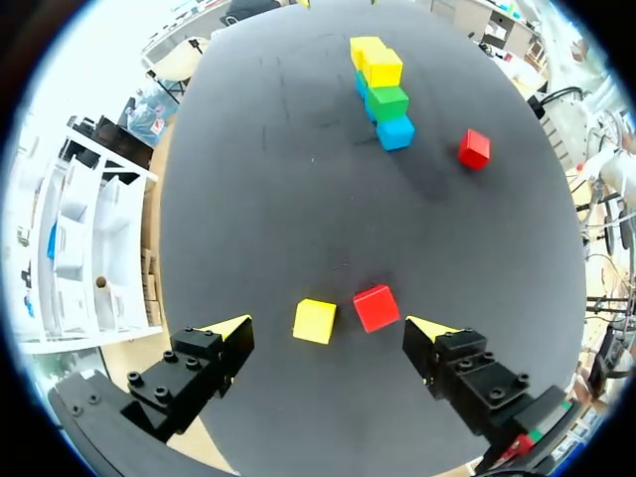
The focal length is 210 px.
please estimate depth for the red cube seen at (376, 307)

The camera is 0.160 meters from the red cube seen at (376, 307).

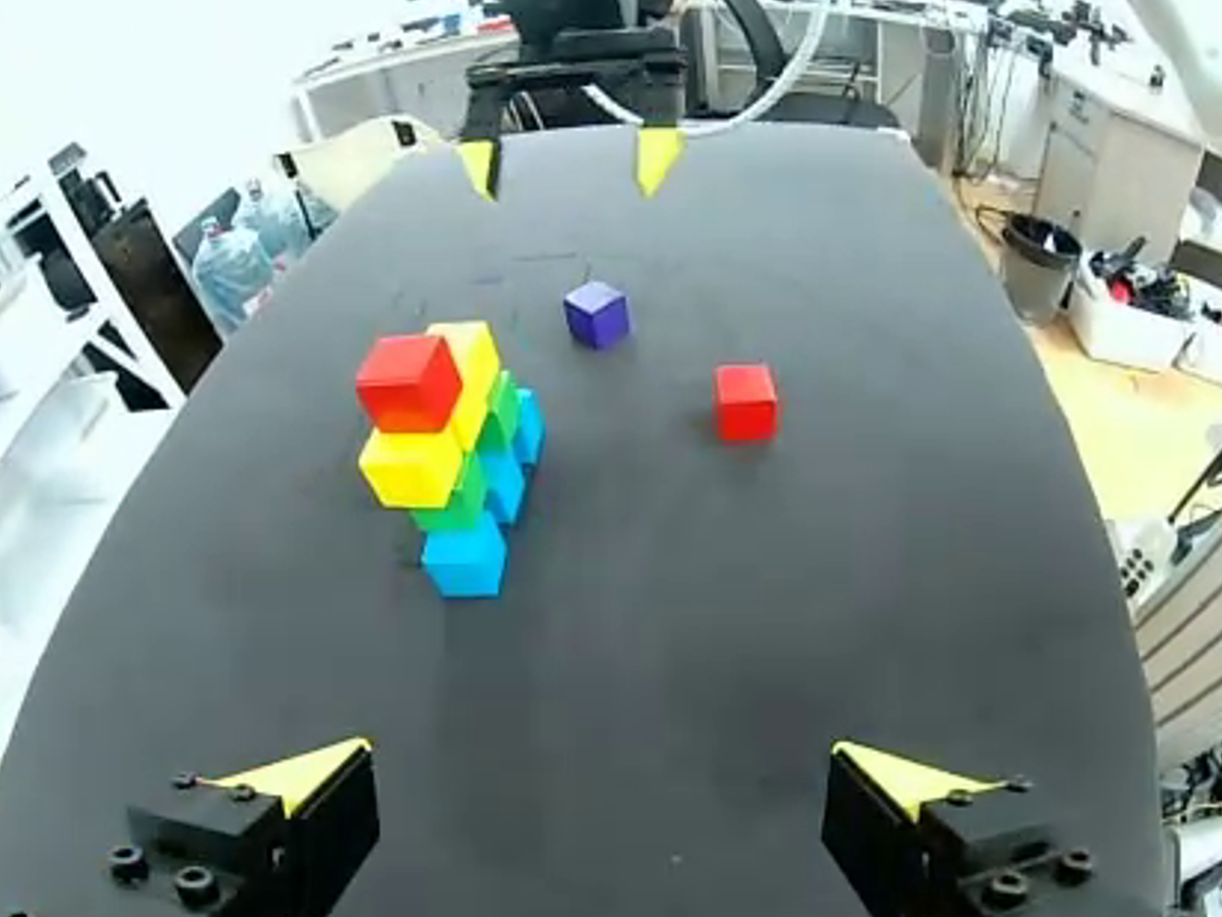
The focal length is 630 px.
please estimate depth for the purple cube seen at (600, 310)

The camera is 0.387 meters from the purple cube seen at (600, 310).

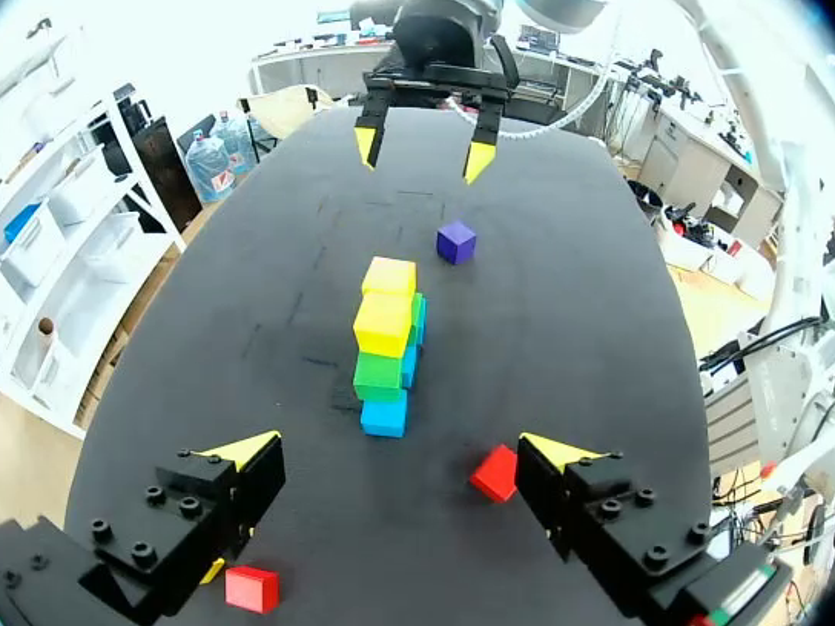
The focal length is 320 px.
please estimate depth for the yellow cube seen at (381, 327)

The camera is 0.196 meters from the yellow cube seen at (381, 327).

